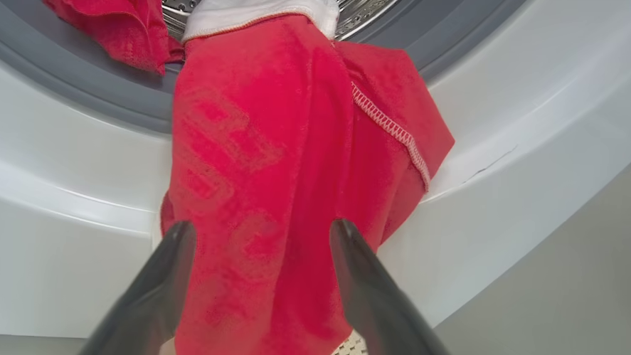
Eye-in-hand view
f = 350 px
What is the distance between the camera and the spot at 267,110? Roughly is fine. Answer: 163 mm.
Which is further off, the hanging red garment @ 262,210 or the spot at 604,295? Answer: The spot at 604,295.
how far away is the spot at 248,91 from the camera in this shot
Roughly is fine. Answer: 163 mm.
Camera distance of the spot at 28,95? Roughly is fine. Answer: 161 mm.
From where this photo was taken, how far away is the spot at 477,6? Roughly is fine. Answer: 173 mm.
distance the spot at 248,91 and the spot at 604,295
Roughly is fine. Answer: 741 mm.
